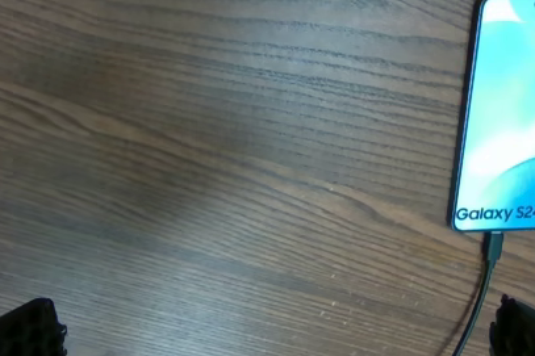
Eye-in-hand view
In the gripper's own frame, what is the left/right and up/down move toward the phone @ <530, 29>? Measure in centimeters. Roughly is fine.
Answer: Right 17 cm and up 4 cm.
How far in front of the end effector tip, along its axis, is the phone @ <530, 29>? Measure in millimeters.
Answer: 212 mm.
